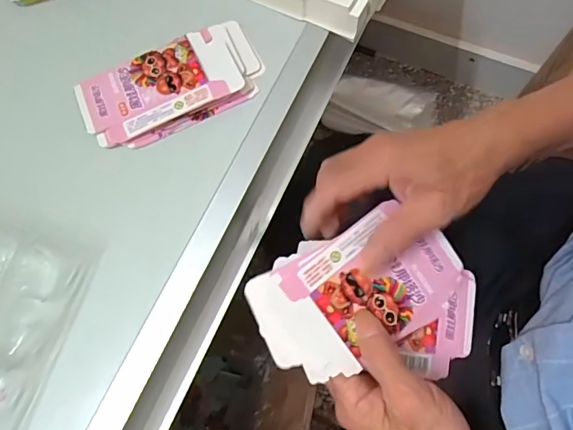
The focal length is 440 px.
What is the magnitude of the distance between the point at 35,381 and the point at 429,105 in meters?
1.11

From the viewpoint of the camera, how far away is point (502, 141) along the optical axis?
0.30m

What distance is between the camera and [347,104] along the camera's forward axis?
118.8 cm

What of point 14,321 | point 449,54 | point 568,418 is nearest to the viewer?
point 568,418

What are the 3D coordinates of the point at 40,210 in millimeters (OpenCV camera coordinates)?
(-216, -4, 390)

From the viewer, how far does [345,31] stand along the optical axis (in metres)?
0.43

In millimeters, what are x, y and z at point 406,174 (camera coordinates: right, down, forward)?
(81, -27, 298)

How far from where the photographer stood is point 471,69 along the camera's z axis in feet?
3.97

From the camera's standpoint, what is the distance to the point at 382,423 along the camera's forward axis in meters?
0.29

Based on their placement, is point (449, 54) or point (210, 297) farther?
point (449, 54)

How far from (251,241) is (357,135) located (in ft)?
2.60

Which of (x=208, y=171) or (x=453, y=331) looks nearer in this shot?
(x=453, y=331)

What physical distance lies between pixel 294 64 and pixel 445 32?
2.891 ft

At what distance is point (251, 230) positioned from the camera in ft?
1.43

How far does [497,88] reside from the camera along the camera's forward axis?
1.23 m

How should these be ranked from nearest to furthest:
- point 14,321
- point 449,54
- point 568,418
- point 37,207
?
point 568,418
point 14,321
point 37,207
point 449,54

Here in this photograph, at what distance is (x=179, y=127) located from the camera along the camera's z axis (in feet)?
1.35

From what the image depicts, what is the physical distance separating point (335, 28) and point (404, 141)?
0.19 m

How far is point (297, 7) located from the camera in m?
0.44

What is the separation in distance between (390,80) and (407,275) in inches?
40.41

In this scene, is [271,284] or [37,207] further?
[37,207]

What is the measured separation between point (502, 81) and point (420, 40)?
249 mm

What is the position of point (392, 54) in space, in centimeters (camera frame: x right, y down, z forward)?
(31.1, -46.9, 130.0)
